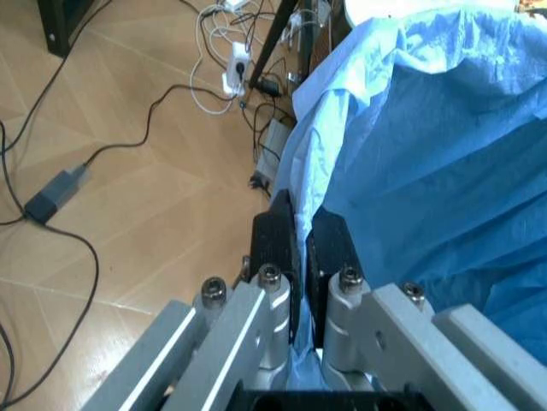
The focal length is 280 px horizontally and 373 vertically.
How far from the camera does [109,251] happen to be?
82.1 cm

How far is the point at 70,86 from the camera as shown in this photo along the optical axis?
0.98 m

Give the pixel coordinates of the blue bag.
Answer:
(411, 128)

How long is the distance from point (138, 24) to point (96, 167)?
61.5cm

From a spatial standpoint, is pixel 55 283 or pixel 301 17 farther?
pixel 301 17

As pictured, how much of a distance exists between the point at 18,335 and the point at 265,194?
793 mm

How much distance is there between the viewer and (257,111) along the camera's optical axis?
4.280ft

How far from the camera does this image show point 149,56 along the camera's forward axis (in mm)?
1185

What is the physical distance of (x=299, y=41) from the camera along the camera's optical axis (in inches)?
62.89

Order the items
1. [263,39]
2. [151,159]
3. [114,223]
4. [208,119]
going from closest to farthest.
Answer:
[114,223] → [151,159] → [208,119] → [263,39]

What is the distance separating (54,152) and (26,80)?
0.808 feet

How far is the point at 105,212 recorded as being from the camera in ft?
2.82

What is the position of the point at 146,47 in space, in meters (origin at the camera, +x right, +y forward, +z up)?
(-0.553, 1.199, 0.524)

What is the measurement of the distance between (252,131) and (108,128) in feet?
1.85

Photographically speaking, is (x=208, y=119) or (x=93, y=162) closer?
(x=93, y=162)

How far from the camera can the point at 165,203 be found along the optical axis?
3.111ft

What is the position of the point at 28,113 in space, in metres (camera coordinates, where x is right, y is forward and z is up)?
(-0.794, 0.889, 0.230)

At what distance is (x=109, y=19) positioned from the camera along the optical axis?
1.18 metres
